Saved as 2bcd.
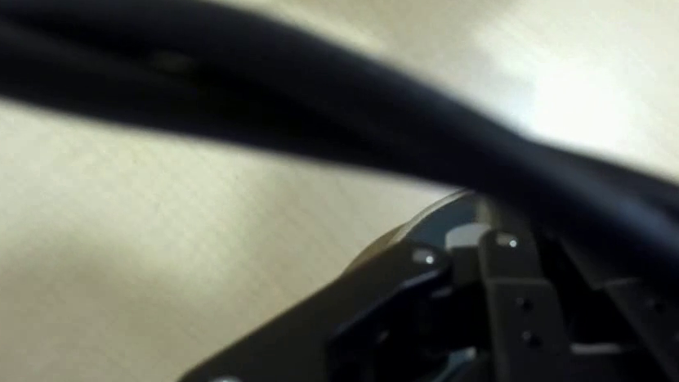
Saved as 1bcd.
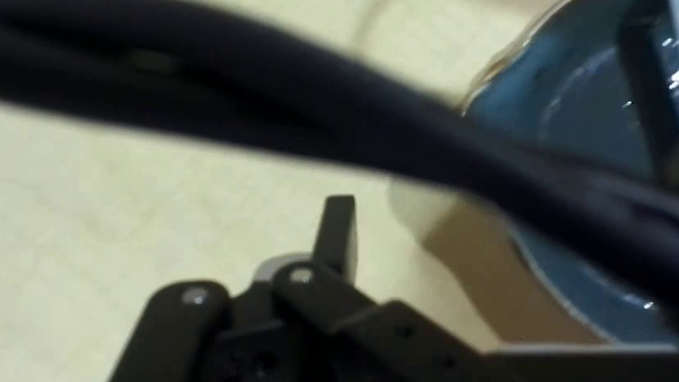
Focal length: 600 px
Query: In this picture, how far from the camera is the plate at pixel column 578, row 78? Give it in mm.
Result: about 279 mm
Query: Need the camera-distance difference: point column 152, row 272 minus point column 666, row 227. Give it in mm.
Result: about 205 mm
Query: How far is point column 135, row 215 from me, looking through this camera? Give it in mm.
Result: about 305 mm
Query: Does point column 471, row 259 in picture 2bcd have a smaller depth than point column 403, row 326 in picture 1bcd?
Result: no
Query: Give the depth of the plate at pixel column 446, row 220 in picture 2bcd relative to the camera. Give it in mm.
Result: about 346 mm
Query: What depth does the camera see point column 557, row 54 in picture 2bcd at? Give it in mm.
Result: about 419 mm
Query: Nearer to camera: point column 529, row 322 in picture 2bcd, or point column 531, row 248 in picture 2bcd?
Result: point column 529, row 322 in picture 2bcd
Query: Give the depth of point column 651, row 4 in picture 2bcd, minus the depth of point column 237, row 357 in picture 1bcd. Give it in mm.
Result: 333 mm
